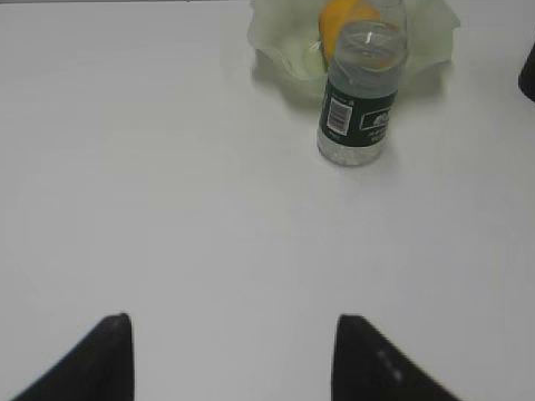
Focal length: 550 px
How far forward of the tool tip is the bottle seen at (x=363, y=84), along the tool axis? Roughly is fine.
Roughly 33cm.
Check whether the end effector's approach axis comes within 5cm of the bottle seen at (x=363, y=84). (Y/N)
N.
